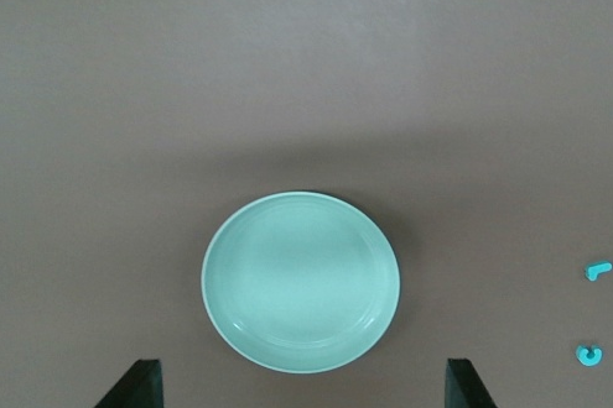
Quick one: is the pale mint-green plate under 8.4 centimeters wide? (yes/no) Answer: No.
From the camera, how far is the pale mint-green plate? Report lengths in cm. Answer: Around 50.2 centimeters.
